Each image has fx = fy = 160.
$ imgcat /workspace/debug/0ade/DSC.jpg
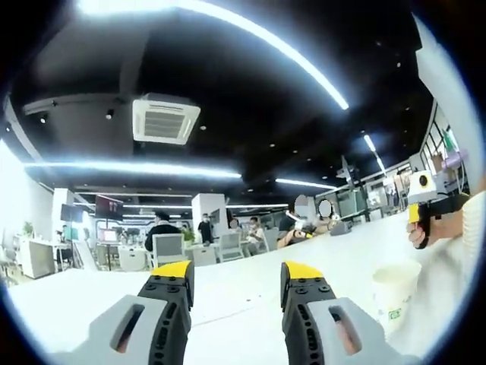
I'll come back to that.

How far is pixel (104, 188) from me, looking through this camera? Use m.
approximately 4.34 metres
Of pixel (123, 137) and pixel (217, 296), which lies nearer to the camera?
pixel (217, 296)
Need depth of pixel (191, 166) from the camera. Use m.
approximately 3.93 metres
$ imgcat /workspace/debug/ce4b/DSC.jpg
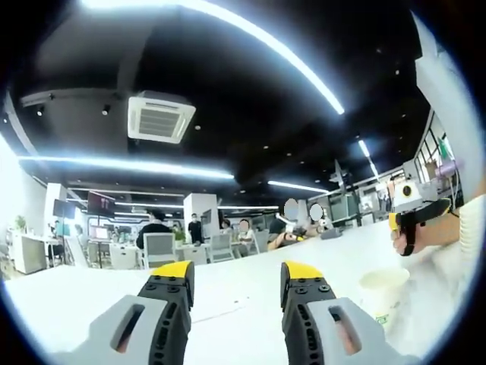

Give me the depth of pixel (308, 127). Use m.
approximately 2.84 metres
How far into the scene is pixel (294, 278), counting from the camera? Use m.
approximately 0.08 metres
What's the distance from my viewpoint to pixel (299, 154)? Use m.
approximately 3.77 metres
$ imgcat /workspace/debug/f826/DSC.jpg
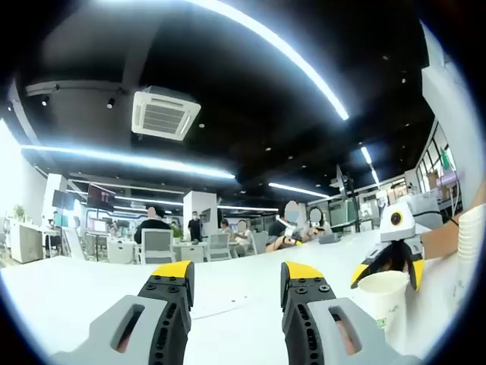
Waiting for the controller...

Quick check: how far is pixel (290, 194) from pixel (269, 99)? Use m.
approximately 3.90 metres
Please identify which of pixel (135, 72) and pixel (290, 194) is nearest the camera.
pixel (135, 72)
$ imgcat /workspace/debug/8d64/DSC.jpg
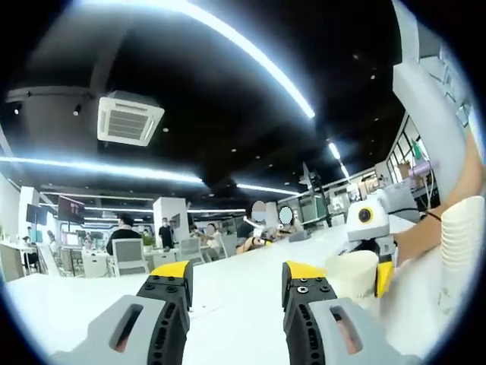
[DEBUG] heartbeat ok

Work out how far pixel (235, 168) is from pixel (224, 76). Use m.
approximately 2.69 metres
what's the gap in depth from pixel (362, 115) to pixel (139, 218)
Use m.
approximately 2.98 metres
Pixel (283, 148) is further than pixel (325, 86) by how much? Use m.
approximately 1.71 metres
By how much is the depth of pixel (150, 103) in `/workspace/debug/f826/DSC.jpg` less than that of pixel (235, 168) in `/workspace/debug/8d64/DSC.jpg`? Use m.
2.54 metres
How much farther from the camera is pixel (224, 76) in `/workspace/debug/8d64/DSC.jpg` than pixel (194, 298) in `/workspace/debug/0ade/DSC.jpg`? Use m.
1.39 metres
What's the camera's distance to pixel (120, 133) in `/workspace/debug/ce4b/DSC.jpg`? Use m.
approximately 2.36 metres
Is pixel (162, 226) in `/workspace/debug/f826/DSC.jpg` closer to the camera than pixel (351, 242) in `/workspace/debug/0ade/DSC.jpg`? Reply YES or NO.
NO
